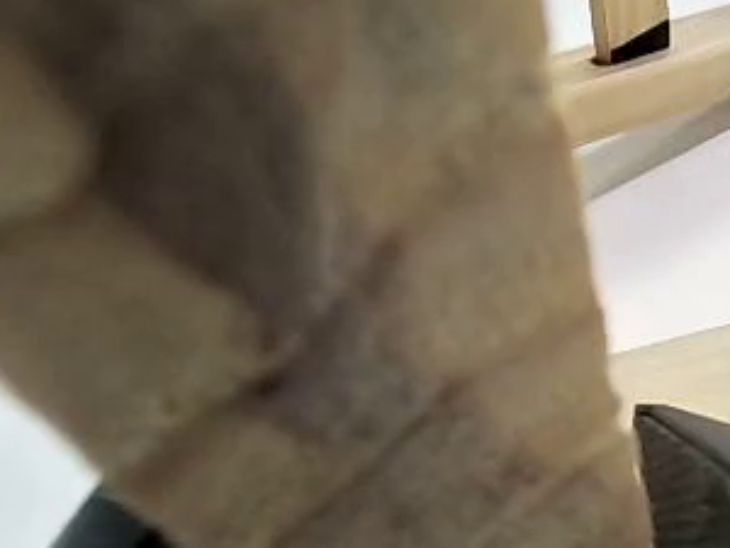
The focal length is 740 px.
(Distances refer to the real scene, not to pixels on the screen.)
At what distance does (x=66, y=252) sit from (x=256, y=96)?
1.6 centimetres

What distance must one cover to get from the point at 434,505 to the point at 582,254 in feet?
0.081

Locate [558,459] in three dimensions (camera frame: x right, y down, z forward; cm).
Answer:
(1.7, 1.7, 6.3)

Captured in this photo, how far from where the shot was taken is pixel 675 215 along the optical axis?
0.787 feet

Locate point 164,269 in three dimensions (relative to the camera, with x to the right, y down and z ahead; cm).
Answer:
(-1.3, 0.0, 5.3)

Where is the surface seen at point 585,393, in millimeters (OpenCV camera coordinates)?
(19, 10, 62)

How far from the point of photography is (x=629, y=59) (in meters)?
0.282

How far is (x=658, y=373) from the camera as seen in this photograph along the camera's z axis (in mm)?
137

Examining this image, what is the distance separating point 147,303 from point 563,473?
3.8 centimetres

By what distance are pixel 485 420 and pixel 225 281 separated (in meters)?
0.024

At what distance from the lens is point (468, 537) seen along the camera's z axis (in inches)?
2.48

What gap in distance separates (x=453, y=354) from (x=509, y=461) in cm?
1.2

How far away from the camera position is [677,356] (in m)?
0.140

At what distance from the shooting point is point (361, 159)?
5.5cm

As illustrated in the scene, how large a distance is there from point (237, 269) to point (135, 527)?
0.032 meters

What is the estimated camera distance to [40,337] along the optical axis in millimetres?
53

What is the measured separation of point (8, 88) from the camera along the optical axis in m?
0.050

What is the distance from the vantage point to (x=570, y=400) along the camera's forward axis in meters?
0.062
